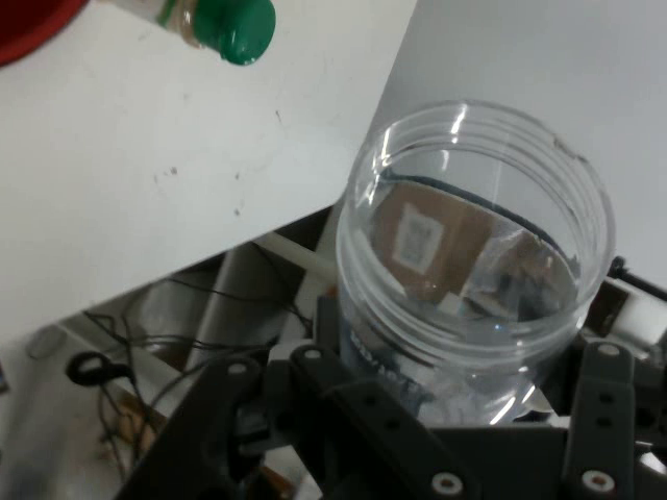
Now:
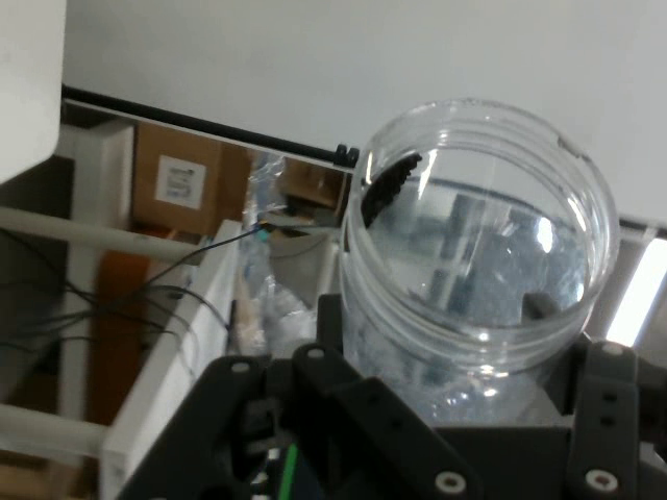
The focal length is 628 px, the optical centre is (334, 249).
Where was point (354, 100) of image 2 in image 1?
[624, 205]
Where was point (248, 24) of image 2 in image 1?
[532, 112]
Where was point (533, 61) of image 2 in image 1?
out of view
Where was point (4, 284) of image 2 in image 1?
[240, 291]
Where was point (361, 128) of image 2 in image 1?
[622, 235]
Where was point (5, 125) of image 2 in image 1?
[315, 172]
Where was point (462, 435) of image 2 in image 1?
on the gripper
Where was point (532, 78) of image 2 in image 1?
out of view
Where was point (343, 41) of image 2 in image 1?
[628, 145]
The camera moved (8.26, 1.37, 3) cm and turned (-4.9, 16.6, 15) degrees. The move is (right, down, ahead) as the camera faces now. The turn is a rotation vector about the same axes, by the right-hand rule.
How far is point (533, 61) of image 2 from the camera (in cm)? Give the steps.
In image 1: out of view, so can't triangulate
Depth ~ 105.3 cm
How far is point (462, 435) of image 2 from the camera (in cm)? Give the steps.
In image 1: it moves with the camera, so can't triangulate
Depth ~ 11.6 cm
